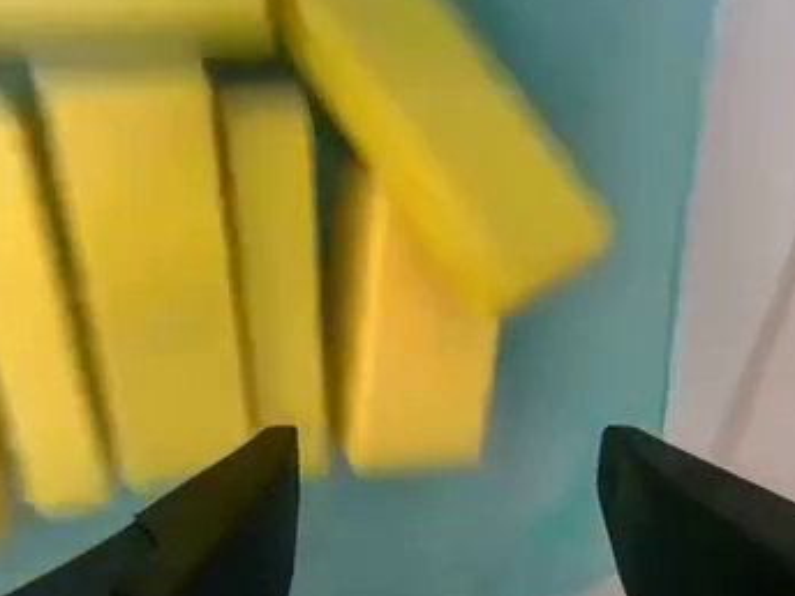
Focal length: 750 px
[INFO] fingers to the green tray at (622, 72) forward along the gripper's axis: 9.1 centimetres.
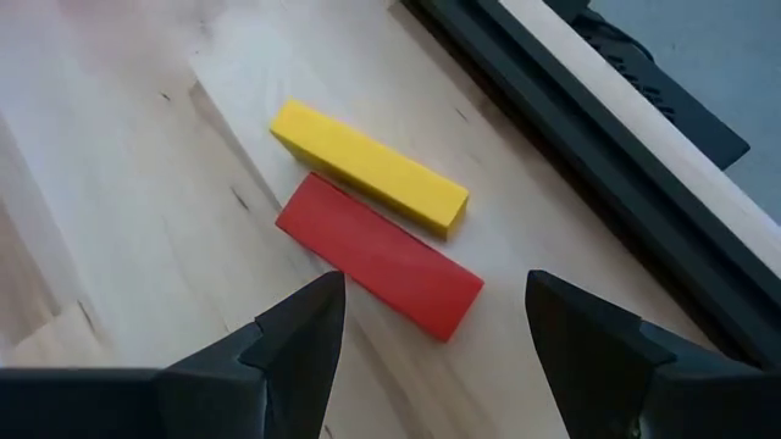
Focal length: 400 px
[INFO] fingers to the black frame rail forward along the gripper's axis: 4.5 centimetres.
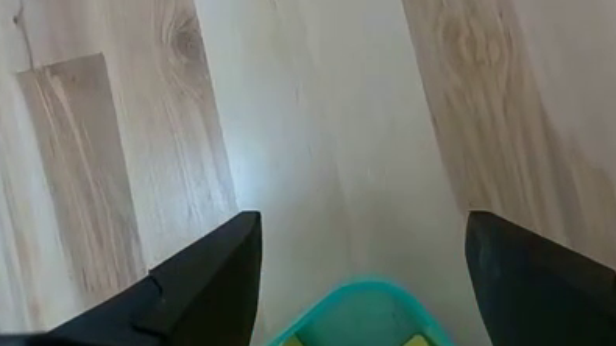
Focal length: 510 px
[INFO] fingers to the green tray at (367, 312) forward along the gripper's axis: 7.5 centimetres.
